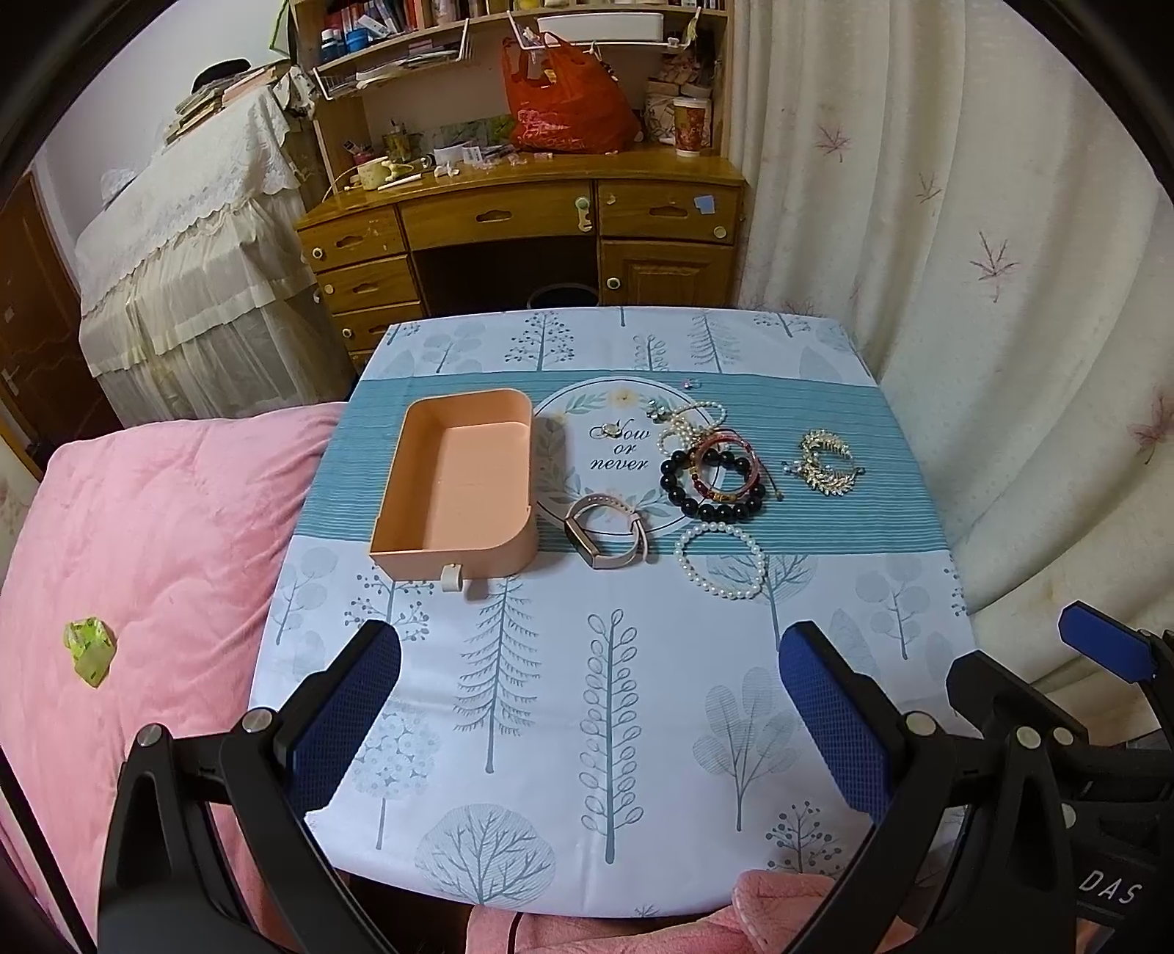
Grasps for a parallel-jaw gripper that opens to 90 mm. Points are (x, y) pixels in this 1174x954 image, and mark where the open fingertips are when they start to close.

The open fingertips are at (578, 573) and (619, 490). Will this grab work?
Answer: Yes

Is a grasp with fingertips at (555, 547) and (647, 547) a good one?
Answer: Yes

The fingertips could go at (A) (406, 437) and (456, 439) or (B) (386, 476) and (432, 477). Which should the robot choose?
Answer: B

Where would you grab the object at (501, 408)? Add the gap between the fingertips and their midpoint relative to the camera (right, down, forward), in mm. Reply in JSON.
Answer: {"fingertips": [[387, 465], [437, 468]], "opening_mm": 59, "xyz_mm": [-168, -30, 415]}

